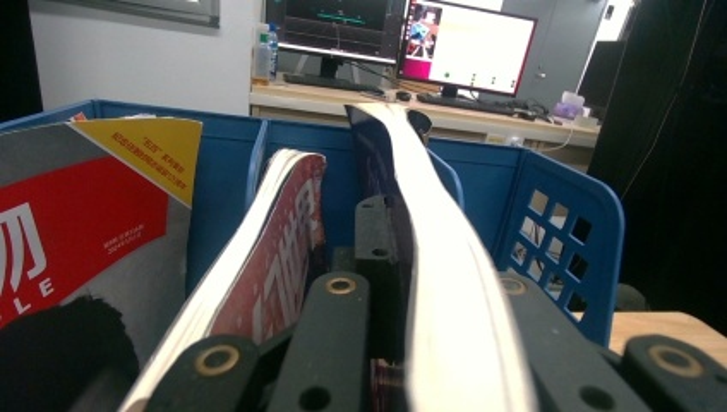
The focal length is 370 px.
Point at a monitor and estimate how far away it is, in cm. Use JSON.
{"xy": [465, 45], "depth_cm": 173.1}
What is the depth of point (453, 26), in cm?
169.3
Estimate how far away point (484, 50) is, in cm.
175.0
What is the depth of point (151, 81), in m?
1.24
